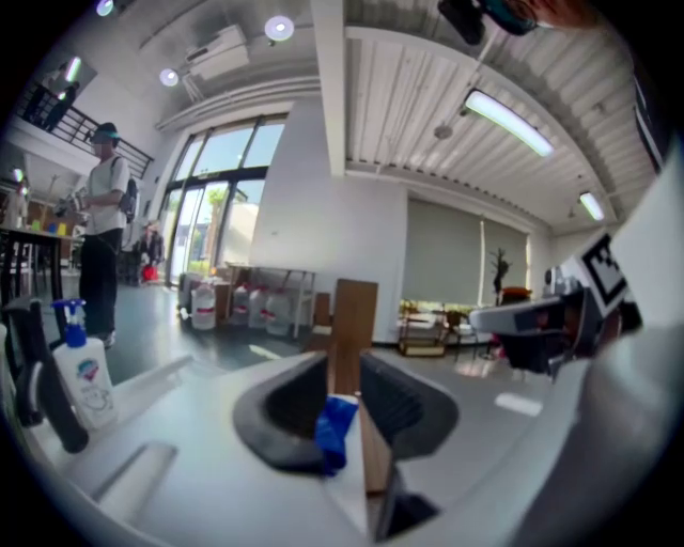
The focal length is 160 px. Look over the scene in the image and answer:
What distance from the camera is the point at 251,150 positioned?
8.929 ft

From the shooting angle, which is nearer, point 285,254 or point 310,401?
point 310,401

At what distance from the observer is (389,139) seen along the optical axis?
171.8 cm

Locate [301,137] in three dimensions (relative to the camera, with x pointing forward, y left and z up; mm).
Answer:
(2363, 762, 2515)

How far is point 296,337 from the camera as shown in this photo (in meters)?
1.61

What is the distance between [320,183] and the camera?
2349 millimetres

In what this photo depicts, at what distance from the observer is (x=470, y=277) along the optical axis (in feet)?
8.25

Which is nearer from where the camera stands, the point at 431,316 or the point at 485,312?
the point at 485,312

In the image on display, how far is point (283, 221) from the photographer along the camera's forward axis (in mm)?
2334

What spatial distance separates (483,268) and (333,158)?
3.24 meters

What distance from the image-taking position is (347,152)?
6.853 feet

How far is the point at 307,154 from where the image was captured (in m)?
2.36

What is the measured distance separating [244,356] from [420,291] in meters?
2.52

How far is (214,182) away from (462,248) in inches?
202.83

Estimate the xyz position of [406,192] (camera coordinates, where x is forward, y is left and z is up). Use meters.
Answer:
(2.358, -1.023, 1.336)

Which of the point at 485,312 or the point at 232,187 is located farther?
the point at 232,187

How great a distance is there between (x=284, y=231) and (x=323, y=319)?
4.762 feet

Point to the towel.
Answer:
[332,427]
